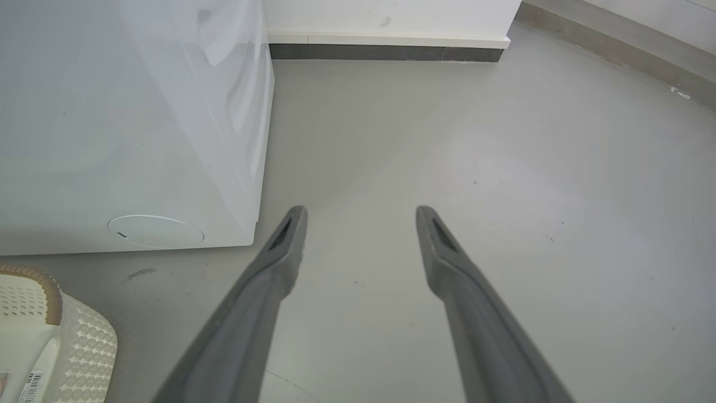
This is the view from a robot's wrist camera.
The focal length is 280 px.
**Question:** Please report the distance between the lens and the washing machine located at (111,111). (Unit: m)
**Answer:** About 0.208 metres.

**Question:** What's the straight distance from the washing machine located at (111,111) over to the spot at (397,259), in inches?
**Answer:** About 16.1 inches.

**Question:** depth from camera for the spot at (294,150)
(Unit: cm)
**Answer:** About 60.5 centimetres.

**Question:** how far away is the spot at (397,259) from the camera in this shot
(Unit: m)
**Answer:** About 0.473 metres.

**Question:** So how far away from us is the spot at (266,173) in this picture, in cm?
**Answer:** About 56.6 centimetres.

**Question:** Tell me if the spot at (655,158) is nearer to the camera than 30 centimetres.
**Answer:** No.

